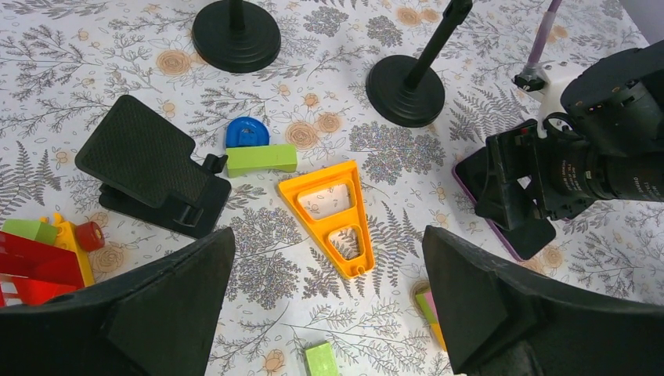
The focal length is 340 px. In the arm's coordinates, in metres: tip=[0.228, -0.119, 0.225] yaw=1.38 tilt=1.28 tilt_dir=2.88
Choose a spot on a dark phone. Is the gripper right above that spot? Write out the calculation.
Dark phone: at (524, 240)
Where the gripper would land: (286, 289)
Offset right in the image ≈ 0.289 m
Offset up in the image ≈ 0.064 m
Image right, in the arm's axes = (cos(yaw), sin(yaw)) = (cos(1.38), sin(1.38)) = (0.190, 0.982)
Image up, in the arm's axes = (-sin(yaw), cos(yaw)) = (-0.982, 0.190)
Move = offset right × image right + offset up × image up = 0.289 × (0.190, 0.982) + 0.064 × (-0.982, 0.190) = (-0.008, 0.296) m
New position = tip + move = (0.228, -0.119) + (-0.008, 0.296) = (0.220, 0.177) m
Length of the move = √((-0.008)² + 0.296²) = 0.296 m
Lined up (within 0.02 m)? 0.296 ≥ 0.02, so no
